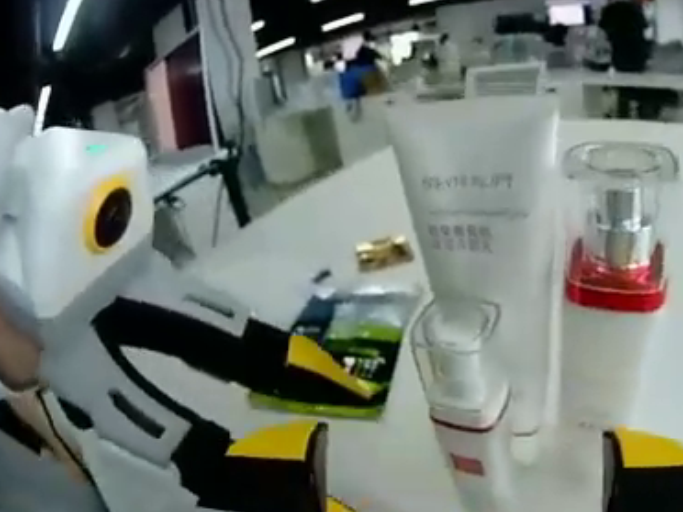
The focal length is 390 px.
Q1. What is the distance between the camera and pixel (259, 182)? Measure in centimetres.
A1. 421.1 centimetres

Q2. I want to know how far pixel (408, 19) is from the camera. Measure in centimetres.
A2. 435.2 centimetres

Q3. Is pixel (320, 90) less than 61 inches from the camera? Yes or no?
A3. no

